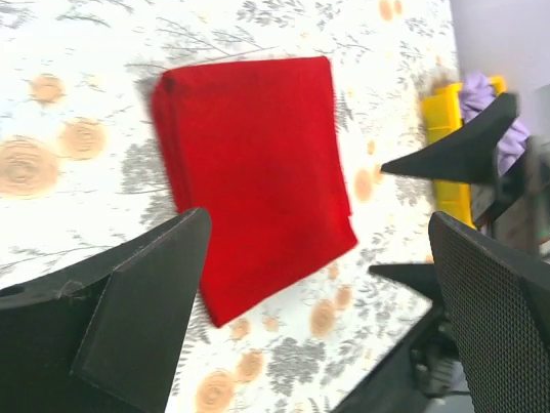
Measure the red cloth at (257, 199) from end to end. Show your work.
Physical size ≈ 22.3 cm
Endpoints: (237, 62), (272, 293)
Size in the image = sqrt((272 - 237)^2 + (293 - 62)^2) = 234 px
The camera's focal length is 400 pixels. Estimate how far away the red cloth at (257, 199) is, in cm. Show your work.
Distance = focal length * physical size / size in the image = 400 * 22.3 / 234 = 38.1 cm
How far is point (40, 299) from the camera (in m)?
0.066
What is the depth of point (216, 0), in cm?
36.7
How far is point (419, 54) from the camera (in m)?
0.658
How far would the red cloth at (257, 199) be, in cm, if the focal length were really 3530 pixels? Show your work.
Distance = focal length * physical size / size in the image = 3530 * 22.3 / 234 = 336.4 cm
